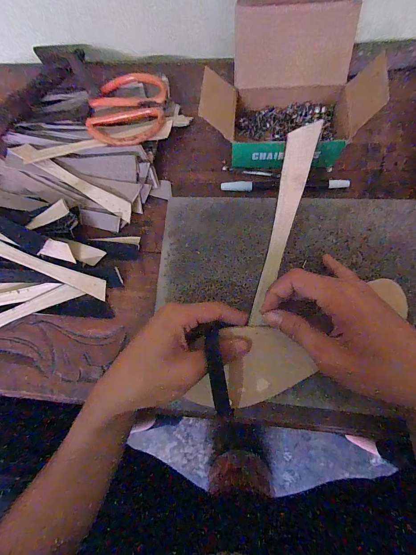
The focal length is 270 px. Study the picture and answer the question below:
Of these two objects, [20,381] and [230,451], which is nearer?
[20,381]

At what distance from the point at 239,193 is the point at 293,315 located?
0.552 ft

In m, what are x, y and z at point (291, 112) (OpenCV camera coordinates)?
(0.099, -0.195, 0.319)

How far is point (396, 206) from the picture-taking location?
294 millimetres

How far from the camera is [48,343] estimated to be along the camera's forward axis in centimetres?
31.9

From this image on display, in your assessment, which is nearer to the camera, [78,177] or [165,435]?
[78,177]

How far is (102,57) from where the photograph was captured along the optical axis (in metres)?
0.371

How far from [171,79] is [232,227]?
23.6 cm

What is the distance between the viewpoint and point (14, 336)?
0.322 meters

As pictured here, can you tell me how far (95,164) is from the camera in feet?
1.060

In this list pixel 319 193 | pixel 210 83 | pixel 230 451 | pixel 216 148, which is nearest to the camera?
pixel 210 83

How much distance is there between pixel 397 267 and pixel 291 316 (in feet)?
0.493

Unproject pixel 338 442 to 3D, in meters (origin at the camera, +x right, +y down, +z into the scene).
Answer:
(0.298, 0.378, 0.618)

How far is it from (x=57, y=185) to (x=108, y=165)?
71 millimetres

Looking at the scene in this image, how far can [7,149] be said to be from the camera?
1.115 feet

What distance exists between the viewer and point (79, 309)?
1.028 feet

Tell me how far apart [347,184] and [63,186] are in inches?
13.22

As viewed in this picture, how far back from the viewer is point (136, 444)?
25.54 inches

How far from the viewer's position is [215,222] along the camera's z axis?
0.307 metres

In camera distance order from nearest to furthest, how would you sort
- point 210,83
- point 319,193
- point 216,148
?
point 210,83, point 319,193, point 216,148

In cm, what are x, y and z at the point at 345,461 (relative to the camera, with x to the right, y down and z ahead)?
(30.8, 41.1, 60.6)

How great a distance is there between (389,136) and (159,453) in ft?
2.488

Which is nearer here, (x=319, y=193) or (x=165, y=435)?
(x=319, y=193)
